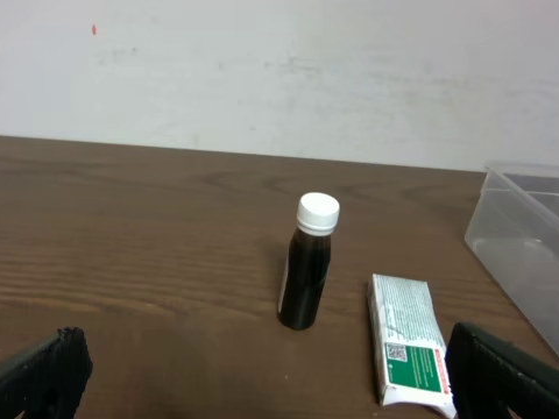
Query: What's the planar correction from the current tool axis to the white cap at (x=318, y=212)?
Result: 4.2 cm right / 4.7 cm down.
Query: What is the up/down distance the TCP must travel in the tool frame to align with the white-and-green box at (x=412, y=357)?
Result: 13.7 cm down.
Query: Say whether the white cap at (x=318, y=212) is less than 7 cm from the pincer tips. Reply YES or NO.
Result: NO.
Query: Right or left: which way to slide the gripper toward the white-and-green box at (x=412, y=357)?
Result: Right.
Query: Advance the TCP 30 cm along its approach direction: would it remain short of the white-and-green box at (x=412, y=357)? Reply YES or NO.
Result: NO.
